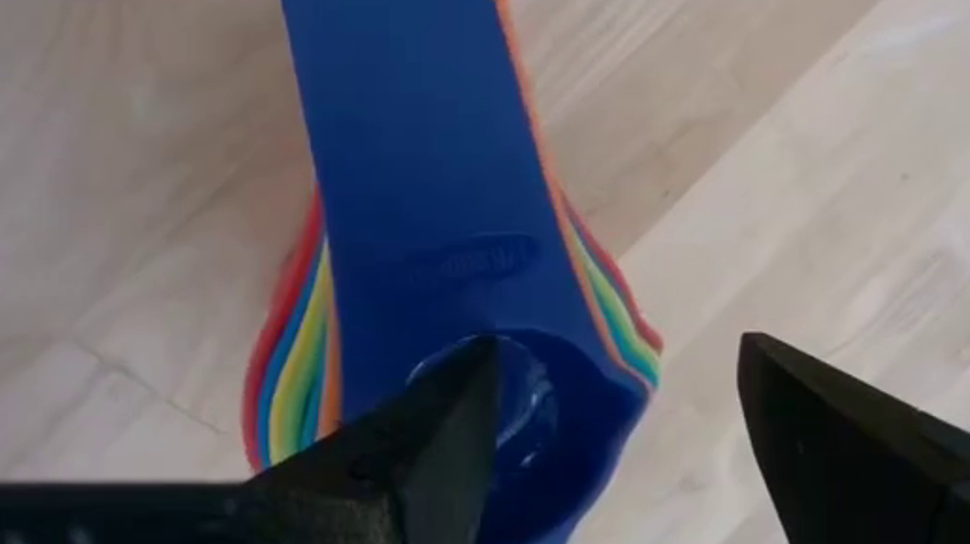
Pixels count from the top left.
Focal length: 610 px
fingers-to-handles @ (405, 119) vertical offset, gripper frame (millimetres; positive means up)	+43
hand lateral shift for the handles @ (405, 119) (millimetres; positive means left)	+33
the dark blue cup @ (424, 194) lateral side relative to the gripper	left
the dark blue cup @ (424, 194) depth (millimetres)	92
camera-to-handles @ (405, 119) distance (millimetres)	90
